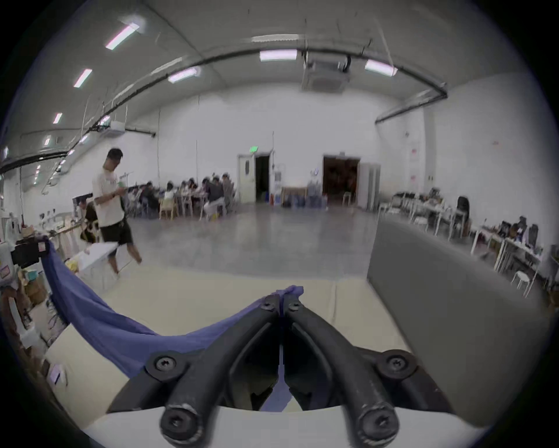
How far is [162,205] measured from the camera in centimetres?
440.0

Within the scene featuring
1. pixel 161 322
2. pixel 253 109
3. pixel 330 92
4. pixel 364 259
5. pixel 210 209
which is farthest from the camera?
pixel 253 109

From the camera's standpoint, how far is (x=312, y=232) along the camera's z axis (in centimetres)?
375.8

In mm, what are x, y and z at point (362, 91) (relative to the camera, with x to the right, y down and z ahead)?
(3639, -5814, 5099)

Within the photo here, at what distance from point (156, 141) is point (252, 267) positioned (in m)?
8.632

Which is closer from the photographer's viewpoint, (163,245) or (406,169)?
(163,245)

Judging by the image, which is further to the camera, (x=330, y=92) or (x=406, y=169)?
(x=406, y=169)

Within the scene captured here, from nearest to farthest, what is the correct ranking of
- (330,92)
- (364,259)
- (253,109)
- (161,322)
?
(161,322) < (364,259) < (330,92) < (253,109)

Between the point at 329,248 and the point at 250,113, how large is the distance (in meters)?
6.229

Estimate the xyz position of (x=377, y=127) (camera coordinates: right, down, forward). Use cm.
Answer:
(426.4, -419.4, 559.6)

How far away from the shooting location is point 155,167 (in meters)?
6.669

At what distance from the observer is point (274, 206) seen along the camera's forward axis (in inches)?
253.92

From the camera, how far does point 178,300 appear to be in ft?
2.829

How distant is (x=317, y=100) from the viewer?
216.82 inches

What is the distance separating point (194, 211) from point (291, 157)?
4.341 m

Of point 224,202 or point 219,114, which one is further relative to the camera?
point 219,114

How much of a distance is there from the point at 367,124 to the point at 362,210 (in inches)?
149.19

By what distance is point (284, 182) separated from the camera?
6640 millimetres

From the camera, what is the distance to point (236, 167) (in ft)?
21.595

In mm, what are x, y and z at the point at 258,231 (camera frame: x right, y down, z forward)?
(-473, 163, 3770)

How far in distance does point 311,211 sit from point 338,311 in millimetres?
5137

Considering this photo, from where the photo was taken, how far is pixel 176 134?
617.9 centimetres

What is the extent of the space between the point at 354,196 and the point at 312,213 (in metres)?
2.850
